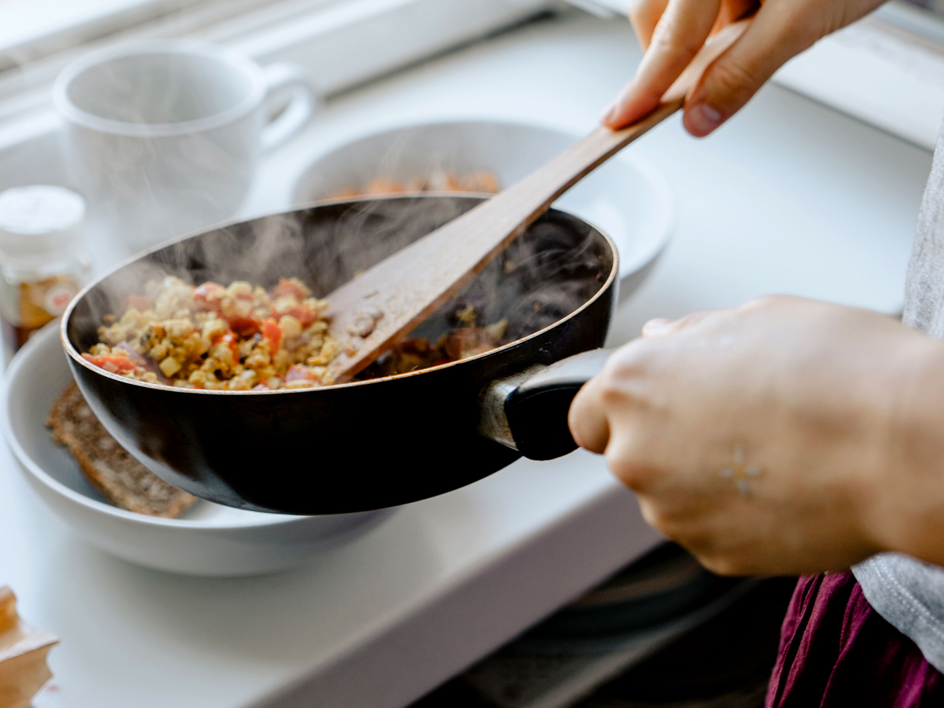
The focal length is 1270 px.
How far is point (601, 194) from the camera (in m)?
0.722
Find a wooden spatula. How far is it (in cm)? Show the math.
Position in the image: (476, 236)
Edge pixels: (325, 380), (748, 21)
Size in the image = sqrt((748 - 325)**2 + (380 - 21)**2) = 555 px
True size ~ 23.5 cm
Depth = focal length * true size / size in the image = 1270 * 23.5 / 555 = 53.8 cm
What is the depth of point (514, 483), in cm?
58.9
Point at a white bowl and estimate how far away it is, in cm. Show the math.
Position in the image: (510, 161)
Edge pixels: (323, 155), (674, 211)
Size in the image = sqrt((674 - 323)**2 + (211 - 155)**2) = 355 px
True size ~ 20.4 cm
Depth = focal length * true size / size in the image = 1270 * 20.4 / 355 = 73.0 cm
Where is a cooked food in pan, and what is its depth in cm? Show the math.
Position in the image: (260, 337)
Edge pixels: (101, 337), (501, 341)
Size in the image = sqrt((501 - 101)**2 + (341 - 337)**2) = 400 px
True size ~ 16.8 cm
Depth = focal length * true size / size in the image = 1270 * 16.8 / 400 = 53.3 cm
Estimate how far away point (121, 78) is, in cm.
72.1
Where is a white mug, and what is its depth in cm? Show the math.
Position in the image: (172, 133)
Edge pixels: (72, 167), (314, 86)
Size in the image = sqrt((314 - 72)**2 + (167 - 86)**2) = 255 px
True size ~ 13.9 cm
Depth = focal length * true size / size in the image = 1270 * 13.9 / 255 = 69.2 cm
